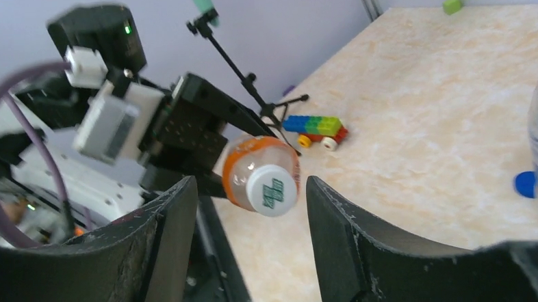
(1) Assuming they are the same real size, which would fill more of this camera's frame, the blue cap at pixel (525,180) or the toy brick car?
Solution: the blue cap
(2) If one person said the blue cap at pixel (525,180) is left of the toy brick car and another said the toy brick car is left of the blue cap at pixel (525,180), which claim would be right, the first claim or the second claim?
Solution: the second claim
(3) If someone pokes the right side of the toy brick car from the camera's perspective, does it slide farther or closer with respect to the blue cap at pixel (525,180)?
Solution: farther
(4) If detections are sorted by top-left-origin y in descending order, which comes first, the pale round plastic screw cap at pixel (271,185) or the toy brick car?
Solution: the pale round plastic screw cap
